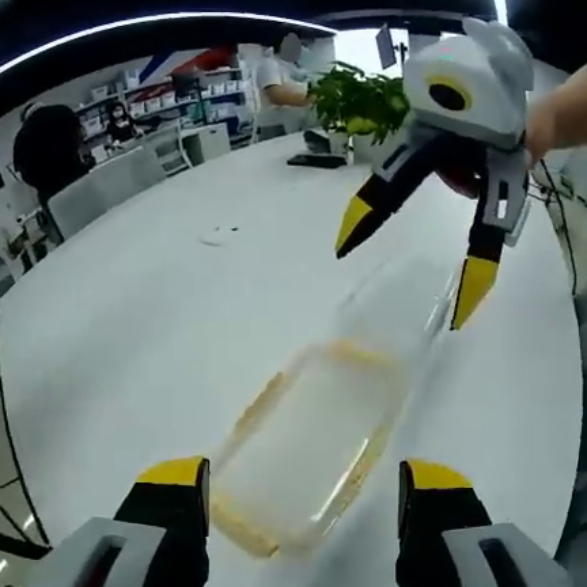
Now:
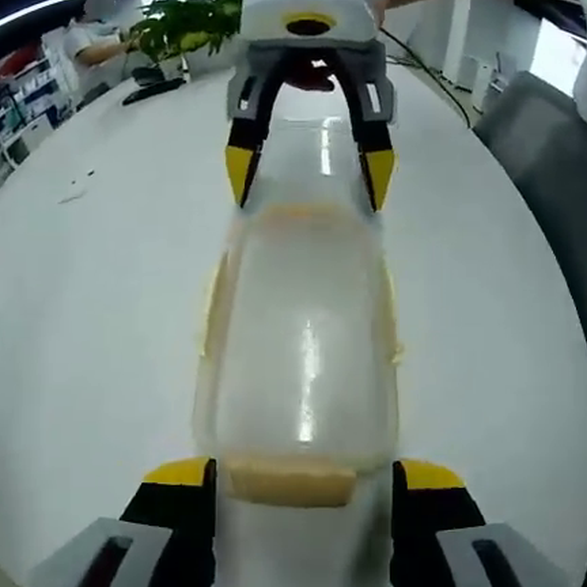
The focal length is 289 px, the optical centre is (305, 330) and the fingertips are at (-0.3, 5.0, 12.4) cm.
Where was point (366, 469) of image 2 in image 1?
[294, 545]
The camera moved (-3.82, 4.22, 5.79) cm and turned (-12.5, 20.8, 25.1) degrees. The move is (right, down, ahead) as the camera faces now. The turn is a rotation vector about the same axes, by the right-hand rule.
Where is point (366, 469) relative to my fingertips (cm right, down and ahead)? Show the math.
Same point in image 1: (294, 545)
Lens distortion: too large to triangulate
Estimated depth ≈ 13.9 cm
Right of the camera ≈ 3.2 cm
Down from the camera ≈ 7.4 cm
From the fingertips = (right, down, depth) - fingertips = (3.2, 7.4, 13.9) - (-0.3, 5.0, 12.4) = (3.5, 2.4, 1.5) cm
Between the fingers? no
